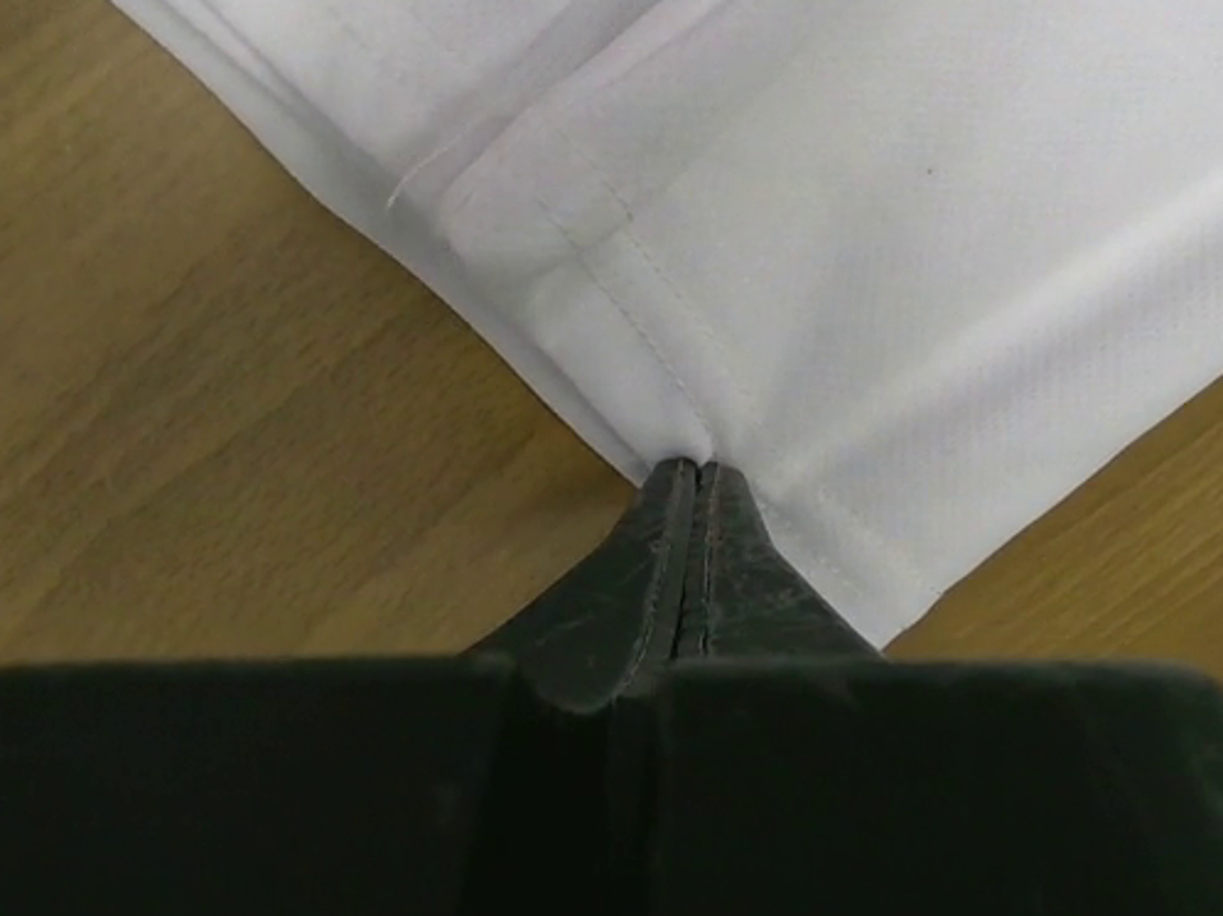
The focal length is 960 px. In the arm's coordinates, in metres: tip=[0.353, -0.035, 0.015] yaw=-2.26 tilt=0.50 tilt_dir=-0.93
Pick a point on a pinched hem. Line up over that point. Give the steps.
Pinched hem: pixel (686, 440)
Where the gripper would land: (699, 473)
Offset right in the image ≈ -0.002 m
Offset up in the image ≈ 0.007 m
Image right, in the arm's axes = (cos(yaw), sin(yaw)) = (cos(-2.26), sin(-2.26)) = (-0.636, -0.772)
Image up, in the arm's axes = (-sin(yaw), cos(yaw)) = (0.772, -0.636)
Move = offset right · image right + offset up · image up = -0.002 · (-0.636, -0.772) + 0.007 · (0.772, -0.636) = (0.007, -0.003) m
New position = tip + move = (0.353, -0.035) + (0.007, -0.003) = (0.360, -0.038) m
Distance to move = √(0.007² + (-0.003)²) = 0.008 m
Lined up before moving (within 0.02 m)? 0.008 < 0.02, so yes
